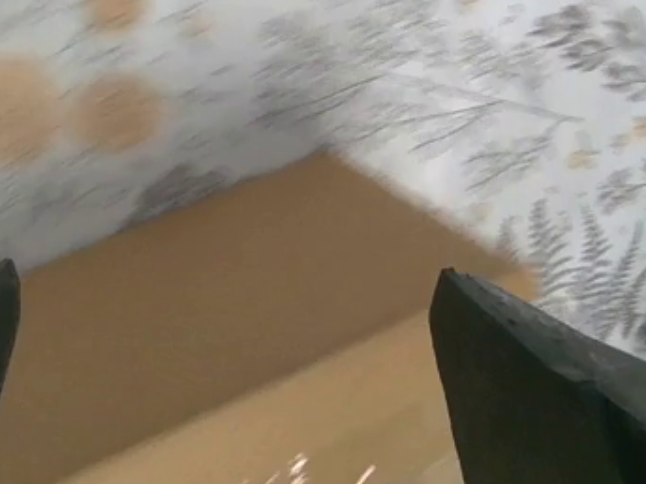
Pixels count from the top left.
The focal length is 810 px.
Query: Please report the distance between the lens and point (616, 447). Measure in centimeters.
Result: Somewhere near 8.5 cm.
Query: I'd like to know the distance between point (344, 233) and point (618, 430). Measure in centimeters.
Result: The distance is about 18.5 cm.
Query: Which is the far one, point (618, 430) or point (344, 233)?
Result: Point (344, 233) is further.
Query: If I'm looking through this camera, how far away is point (218, 423)? Measure in centimeters.
Result: Estimated at 20.0 cm.
Query: Point (376, 278) — depth? Measure in centimeters.
Result: The camera is 24.1 cm from point (376, 278).
